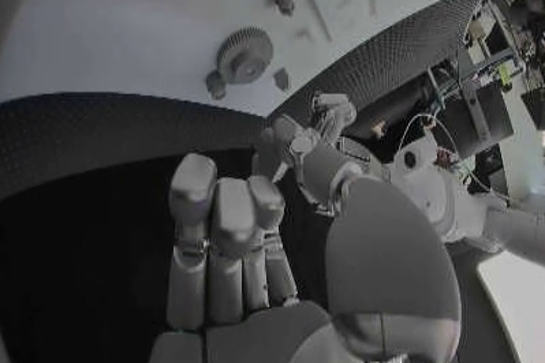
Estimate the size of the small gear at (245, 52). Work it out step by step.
Actual size ≈ 4.7 cm
Edge pixels: (245, 29), (245, 83)
Size in the image = 83 - 29 = 54 px
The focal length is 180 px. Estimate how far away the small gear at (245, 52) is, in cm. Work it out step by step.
Depth = focal length × actual size / size in the image = 180 × 4.7 / 54 = 15.7 cm
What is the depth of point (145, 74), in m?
0.116
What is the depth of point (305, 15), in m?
0.158
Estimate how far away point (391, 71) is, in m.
0.415
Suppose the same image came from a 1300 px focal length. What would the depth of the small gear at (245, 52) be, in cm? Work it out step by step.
Depth = focal length × actual size / size in the image = 1300 × 4.7 / 54 = 113.1 cm
